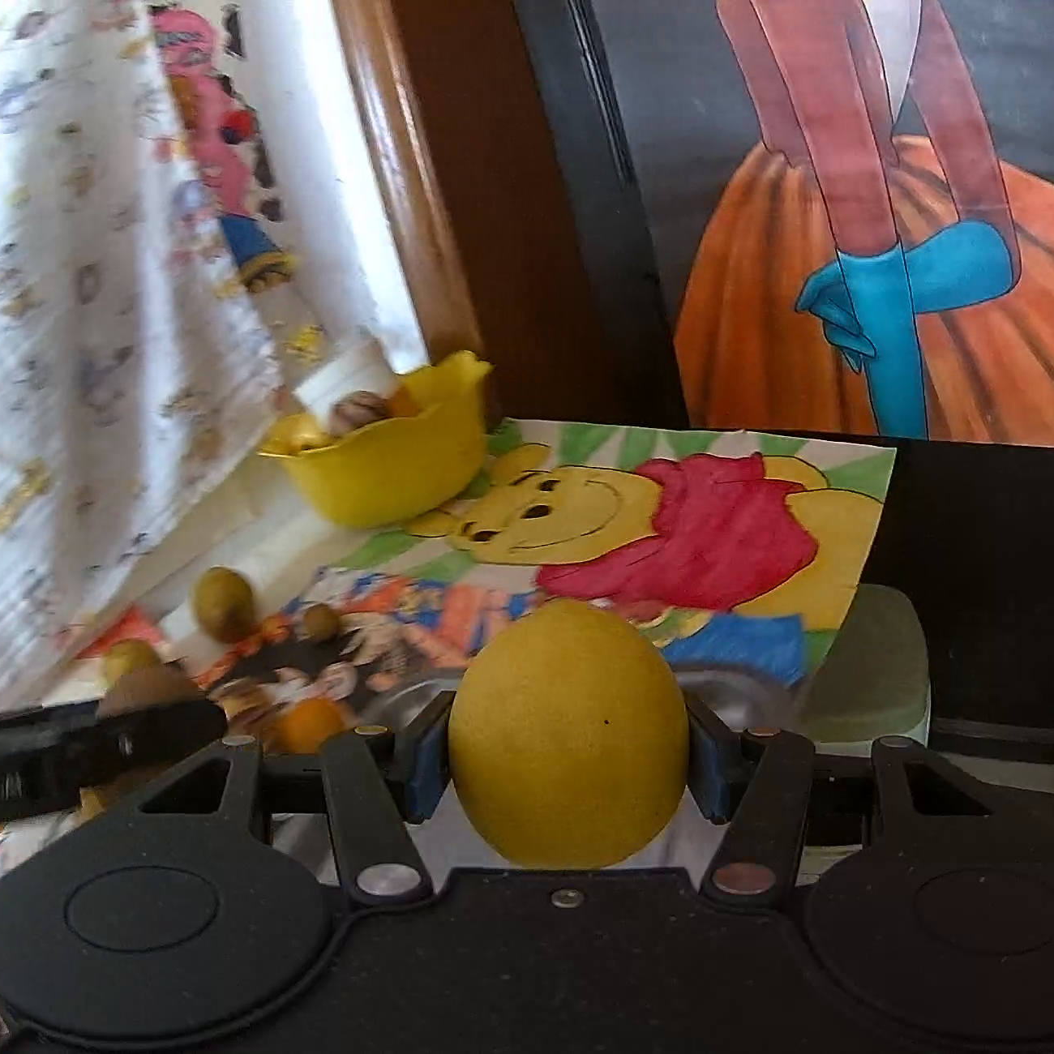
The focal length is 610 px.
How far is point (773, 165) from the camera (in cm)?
51.2
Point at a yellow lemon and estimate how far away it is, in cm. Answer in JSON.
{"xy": [566, 739], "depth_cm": 10.0}
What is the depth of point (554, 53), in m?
0.534
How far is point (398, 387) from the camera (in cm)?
45.8
